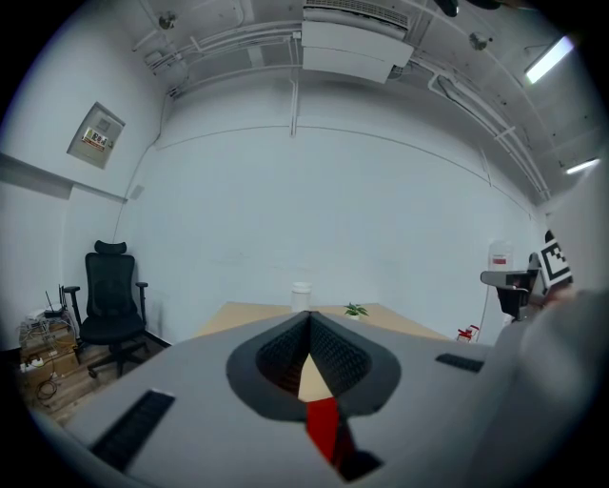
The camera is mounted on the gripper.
1. What is the depth value of point (287, 203) (millimetres)?
974
2. distance from camera to point (203, 144) (millimetres)?
1009
3. What's the spatial distance between point (221, 241) and point (194, 326) (millimetres)?
760
4. does point (194, 326) exceed 2000 mm in distance from the camera
No
5. distance from camera to point (304, 162) (millimetres)?
996
6. Could you tell me how far apart point (203, 144) and point (202, 143) really are (millimetres)?
23
7. Check: point (374, 222) nearer than 1500 mm to camera?
Yes
8. What's the range from the camera to point (221, 241) (millimetres)?
952
